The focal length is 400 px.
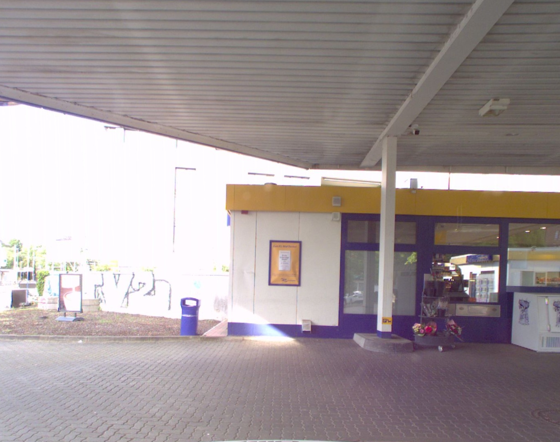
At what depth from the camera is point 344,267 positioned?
9434 mm

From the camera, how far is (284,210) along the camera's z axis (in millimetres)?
9426

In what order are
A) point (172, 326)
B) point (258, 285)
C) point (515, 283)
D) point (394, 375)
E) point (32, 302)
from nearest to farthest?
point (394, 375)
point (258, 285)
point (515, 283)
point (172, 326)
point (32, 302)

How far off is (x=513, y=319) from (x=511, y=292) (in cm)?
60

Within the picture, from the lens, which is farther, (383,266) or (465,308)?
(465,308)

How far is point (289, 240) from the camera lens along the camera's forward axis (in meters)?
9.45

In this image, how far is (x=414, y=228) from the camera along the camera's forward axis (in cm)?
960

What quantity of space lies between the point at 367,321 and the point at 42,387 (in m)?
6.74

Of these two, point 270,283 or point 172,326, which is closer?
point 270,283

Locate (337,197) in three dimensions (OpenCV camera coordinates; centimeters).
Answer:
(131, -49, 942)

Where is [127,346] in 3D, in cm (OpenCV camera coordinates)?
(-339, 272, 839)

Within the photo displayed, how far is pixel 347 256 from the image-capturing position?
9.47 metres

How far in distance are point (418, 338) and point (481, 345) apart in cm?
182

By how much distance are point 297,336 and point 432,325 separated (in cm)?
310

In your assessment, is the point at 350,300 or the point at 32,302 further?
the point at 32,302

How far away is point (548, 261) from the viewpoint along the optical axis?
46.3ft

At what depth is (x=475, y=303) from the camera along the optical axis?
9248 mm

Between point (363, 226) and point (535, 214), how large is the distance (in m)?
3.85

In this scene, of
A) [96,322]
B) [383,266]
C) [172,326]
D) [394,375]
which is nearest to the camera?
[394,375]

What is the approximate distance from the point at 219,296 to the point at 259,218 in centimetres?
544

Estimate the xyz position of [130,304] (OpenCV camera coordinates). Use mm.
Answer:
(-6540, 3535, 16721)

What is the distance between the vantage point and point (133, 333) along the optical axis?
9533 mm

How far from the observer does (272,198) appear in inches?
375
